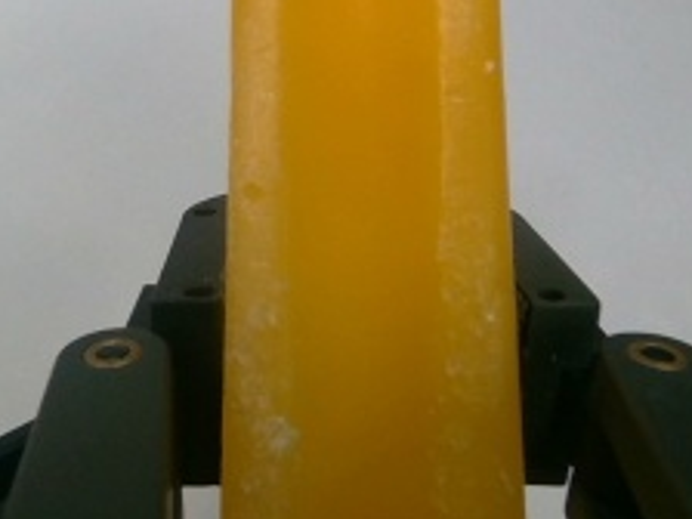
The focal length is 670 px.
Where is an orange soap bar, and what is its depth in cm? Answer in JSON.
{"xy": [372, 480], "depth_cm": 7.0}
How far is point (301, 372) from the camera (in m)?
0.073
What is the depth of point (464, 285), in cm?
7.4
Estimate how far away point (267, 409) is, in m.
0.073
